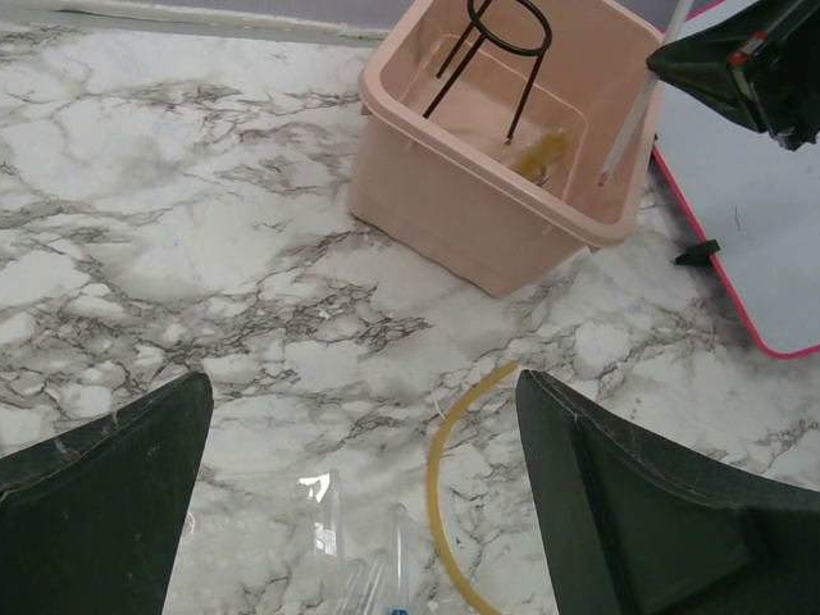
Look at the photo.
<question>How far from the tips of my gripper is the pink bin at (499, 227) (m)? Just the number.</question>
<answer>0.287</answer>
<question>tcp to the tan rubber tube at (434, 505) along the approach axis, how far
(in m) Just the number.</question>
<answer>0.070</answer>
<question>Left or right: which way must the jaws travel to line up with the tan rubber tube at (434, 505)?</question>
<answer>right</answer>
